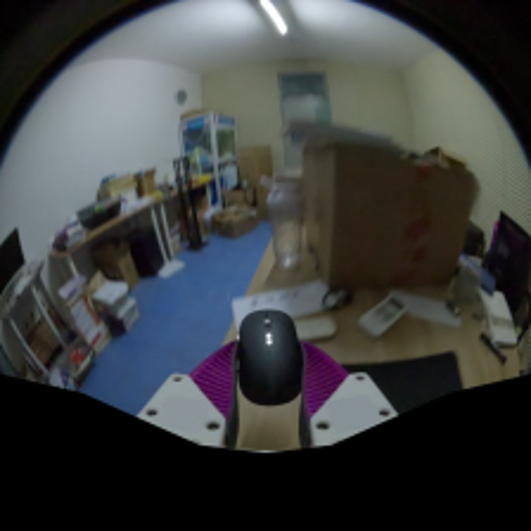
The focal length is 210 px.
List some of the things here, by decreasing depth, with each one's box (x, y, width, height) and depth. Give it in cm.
- large cardboard box: [237, 147, 36, 40], 292.9 cm
- large cardboard box: [211, 206, 47, 31], 253.6 cm
- large cardboard box: [135, 168, 21, 29], 197.2 cm
- large cardboard box: [97, 173, 40, 26], 172.4 cm
- large cardboard box: [92, 242, 48, 47], 156.7 cm
- clear plastic jar: [268, 175, 35, 93], 47.1 cm
- white paper sheet: [232, 280, 95, 50], 43.9 cm
- white calculator: [358, 294, 47, 43], 35.9 cm
- white paper sheet: [391, 292, 71, 35], 35.8 cm
- large cardboard box: [303, 142, 173, 147], 35.7 cm

